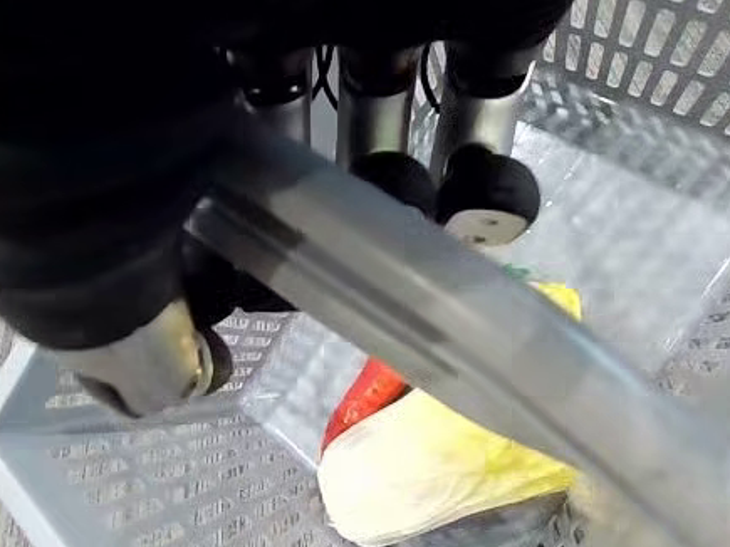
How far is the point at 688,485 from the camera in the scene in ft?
0.257

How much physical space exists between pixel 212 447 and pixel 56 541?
0.115 meters

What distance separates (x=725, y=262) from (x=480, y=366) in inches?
11.90

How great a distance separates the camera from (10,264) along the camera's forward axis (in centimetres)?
5.6

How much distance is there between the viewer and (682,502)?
79 mm

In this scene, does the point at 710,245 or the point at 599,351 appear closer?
the point at 599,351

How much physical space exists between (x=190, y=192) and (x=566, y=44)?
0.304 m

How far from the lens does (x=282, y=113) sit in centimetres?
10.6

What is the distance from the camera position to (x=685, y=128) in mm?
325

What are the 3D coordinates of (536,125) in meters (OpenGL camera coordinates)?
(0.110, 0.097, -0.356)

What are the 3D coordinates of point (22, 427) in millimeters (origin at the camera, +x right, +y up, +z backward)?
(-155, -70, -209)

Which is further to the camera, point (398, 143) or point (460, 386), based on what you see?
point (398, 143)

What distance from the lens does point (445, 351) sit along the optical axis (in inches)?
3.18

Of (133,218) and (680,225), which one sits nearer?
(133,218)

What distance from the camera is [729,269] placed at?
317 millimetres

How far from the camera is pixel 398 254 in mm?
79

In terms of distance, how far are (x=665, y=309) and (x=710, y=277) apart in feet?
0.094
